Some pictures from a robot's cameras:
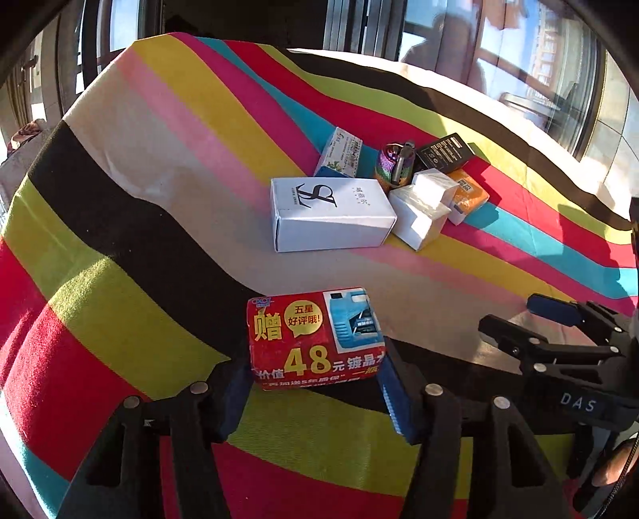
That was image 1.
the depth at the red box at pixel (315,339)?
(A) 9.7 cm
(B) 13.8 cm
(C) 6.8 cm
(A) 9.7 cm
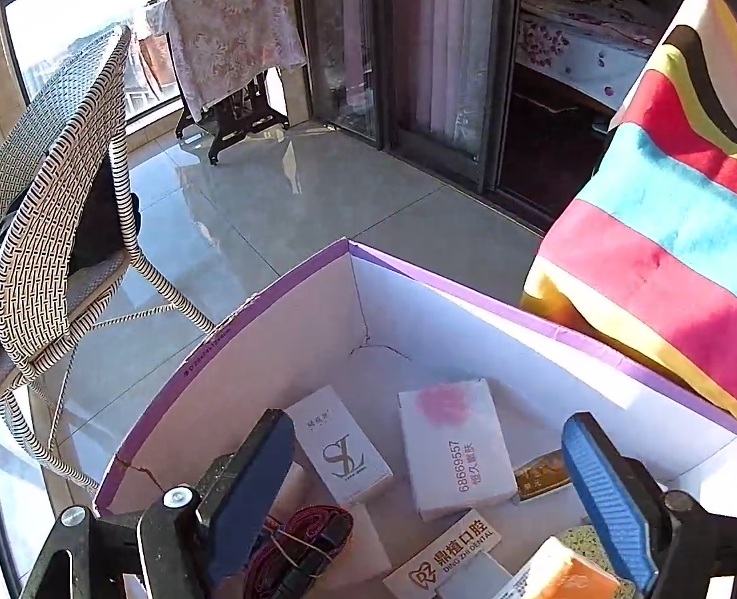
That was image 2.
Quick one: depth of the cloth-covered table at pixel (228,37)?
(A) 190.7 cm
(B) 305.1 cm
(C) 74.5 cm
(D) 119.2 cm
(D) 119.2 cm
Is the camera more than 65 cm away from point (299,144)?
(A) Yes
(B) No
(A) Yes
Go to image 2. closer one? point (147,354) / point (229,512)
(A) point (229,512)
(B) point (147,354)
(A) point (229,512)
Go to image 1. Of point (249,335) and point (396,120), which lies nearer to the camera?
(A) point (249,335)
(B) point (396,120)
(A) point (249,335)
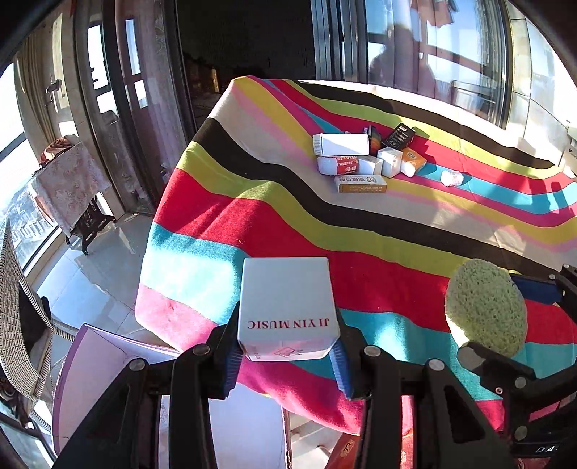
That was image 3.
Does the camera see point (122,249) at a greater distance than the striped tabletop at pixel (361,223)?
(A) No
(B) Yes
(B) Yes
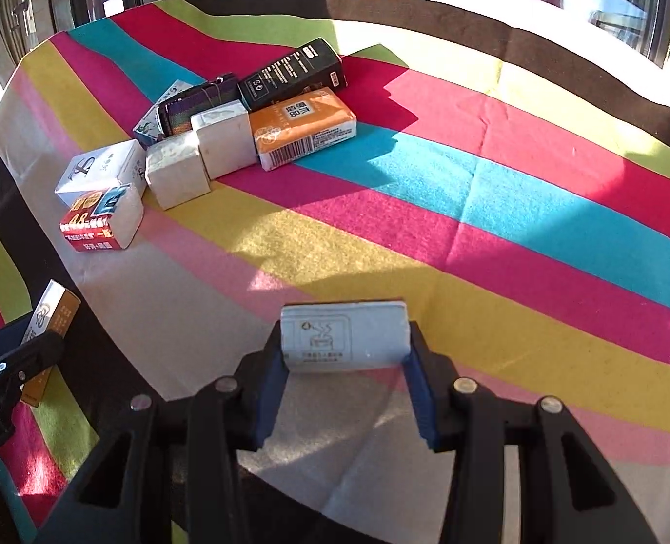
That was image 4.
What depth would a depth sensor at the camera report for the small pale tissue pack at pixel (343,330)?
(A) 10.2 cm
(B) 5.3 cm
(A) 10.2 cm
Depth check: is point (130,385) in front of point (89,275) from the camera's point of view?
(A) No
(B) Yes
(B) Yes
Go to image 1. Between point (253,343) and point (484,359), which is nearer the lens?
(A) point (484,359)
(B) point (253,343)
(B) point (253,343)
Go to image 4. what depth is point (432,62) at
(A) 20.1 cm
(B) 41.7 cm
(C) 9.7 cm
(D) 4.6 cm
(A) 20.1 cm
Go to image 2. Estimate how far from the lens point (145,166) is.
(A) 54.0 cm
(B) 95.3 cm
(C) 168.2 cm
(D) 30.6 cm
(C) 168.2 cm
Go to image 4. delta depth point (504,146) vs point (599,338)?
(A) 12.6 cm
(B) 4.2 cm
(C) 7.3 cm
(C) 7.3 cm
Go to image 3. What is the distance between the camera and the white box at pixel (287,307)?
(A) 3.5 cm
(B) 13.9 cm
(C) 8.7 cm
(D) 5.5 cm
(C) 8.7 cm
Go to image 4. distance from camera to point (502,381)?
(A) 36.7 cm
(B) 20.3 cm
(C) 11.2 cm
(C) 11.2 cm
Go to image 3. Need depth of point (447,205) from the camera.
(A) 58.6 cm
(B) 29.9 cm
(B) 29.9 cm
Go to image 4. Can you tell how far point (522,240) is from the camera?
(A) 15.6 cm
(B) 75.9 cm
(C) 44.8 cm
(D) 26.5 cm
(A) 15.6 cm
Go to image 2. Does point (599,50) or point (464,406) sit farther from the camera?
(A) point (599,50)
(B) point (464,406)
(A) point (599,50)
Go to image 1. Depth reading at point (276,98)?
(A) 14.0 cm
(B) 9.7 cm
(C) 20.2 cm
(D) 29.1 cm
(C) 20.2 cm
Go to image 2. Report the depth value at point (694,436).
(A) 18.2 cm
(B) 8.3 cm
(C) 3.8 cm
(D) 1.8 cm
(A) 18.2 cm
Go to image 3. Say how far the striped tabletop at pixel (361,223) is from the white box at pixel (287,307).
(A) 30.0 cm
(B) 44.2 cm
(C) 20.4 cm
(C) 20.4 cm
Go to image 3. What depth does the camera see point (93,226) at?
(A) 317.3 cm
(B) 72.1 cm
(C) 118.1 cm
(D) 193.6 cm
(C) 118.1 cm
